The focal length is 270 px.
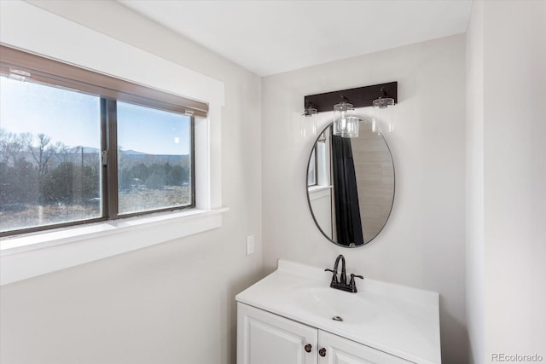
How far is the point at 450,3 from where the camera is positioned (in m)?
1.16

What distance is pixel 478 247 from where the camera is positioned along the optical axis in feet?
3.25

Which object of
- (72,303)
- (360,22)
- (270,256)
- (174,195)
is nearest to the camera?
(72,303)

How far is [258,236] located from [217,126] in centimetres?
87

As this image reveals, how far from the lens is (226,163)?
1742mm

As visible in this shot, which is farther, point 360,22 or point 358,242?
point 358,242

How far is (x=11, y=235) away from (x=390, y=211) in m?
1.71

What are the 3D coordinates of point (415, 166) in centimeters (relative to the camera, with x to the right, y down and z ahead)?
(79, -9, 152)

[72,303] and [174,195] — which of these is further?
[174,195]

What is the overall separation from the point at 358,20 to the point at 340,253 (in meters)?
1.31

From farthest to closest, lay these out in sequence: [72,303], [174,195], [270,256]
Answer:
[270,256], [174,195], [72,303]

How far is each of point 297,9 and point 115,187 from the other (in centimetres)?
113

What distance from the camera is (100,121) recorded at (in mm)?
1188

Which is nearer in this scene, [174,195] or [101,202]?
[101,202]

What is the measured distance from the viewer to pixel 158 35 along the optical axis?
1.31 metres

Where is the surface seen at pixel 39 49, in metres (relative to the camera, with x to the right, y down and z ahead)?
(-0.78, -0.44, 0.91)

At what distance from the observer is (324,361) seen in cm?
127

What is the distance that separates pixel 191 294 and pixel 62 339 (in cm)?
59

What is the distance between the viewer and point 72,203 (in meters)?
1.11

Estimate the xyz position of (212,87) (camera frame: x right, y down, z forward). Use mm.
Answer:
(-357, -554, 1593)

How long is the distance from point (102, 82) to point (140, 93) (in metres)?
0.16

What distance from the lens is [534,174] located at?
821 mm

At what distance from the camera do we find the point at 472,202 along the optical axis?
1165 mm
